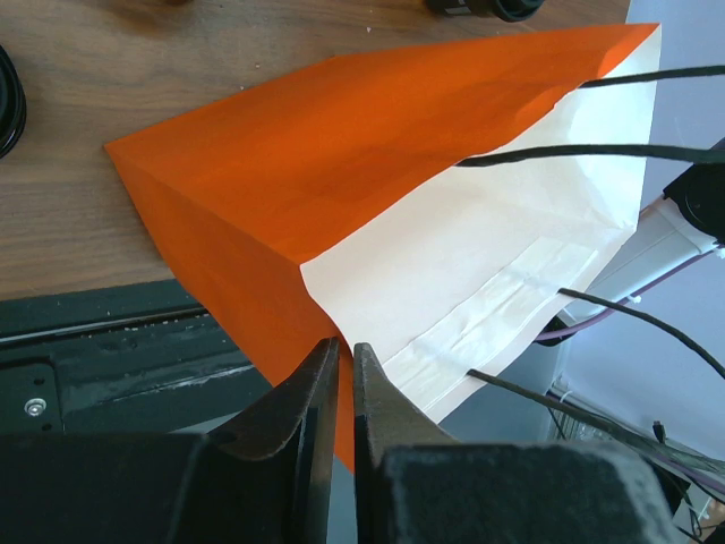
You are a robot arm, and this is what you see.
[INFO] pixel 676,201 observed depth: 0.337 metres
[INFO] pixel 273,324 observed depth: 0.180 metres
[INFO] pixel 699,127 observed depth: 0.649 metres
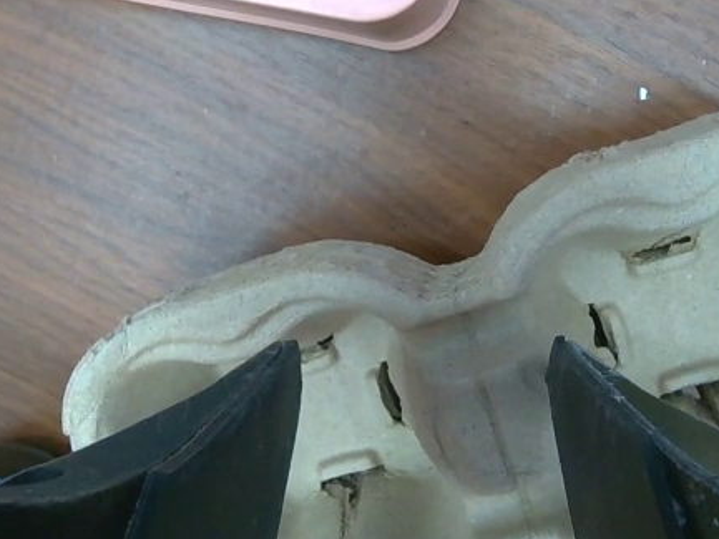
[INFO] pixel 605,466 observed depth: 0.097 metres
[INFO] pixel 497,385 observed depth: 0.154 metres
[INFO] pixel 284,291 observed depth: 0.156 metres
